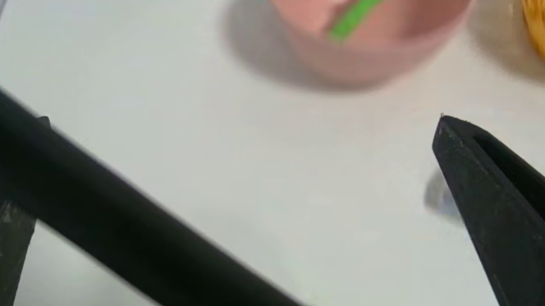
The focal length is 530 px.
Prompt: Let me know the depth of the spot at pixel (493, 298). Answer in a sentence.
Response: From where the picture was taken, the spot at pixel (493, 298) is about 13.5 inches away.

Prompt: What's the distance from my viewpoint to the spot at pixel (277, 233)? Answer in a sentence.
Response: The spot at pixel (277, 233) sits 14.5 inches from the camera.

Prompt: How much greater is the camera distance to the spot at pixel (420, 34) than to the spot at pixel (125, 296)? Answer in a sentence.
Response: The distance from the camera to the spot at pixel (420, 34) exceeds that to the spot at pixel (125, 296) by 3.5 inches.

Prompt: Of the spot at pixel (318, 191) and the spot at pixel (453, 54), which sits deeper in the scene? Answer in a sentence.
Response: For the spot at pixel (318, 191) versus the spot at pixel (453, 54), the deeper object is the spot at pixel (453, 54).

Prompt: How far is the spot at pixel (417, 141) from me, looking through this camera? Answer in a sentence.
Response: From where the picture was taken, the spot at pixel (417, 141) is about 16.2 inches away.

Prompt: What's the as-the-crow-flies distance from the spot at pixel (417, 141) to the spot at pixel (318, 191)? Answer in a sentence.
Response: Measured in 3D, the distance from the spot at pixel (417, 141) to the spot at pixel (318, 191) is 3.4 inches.

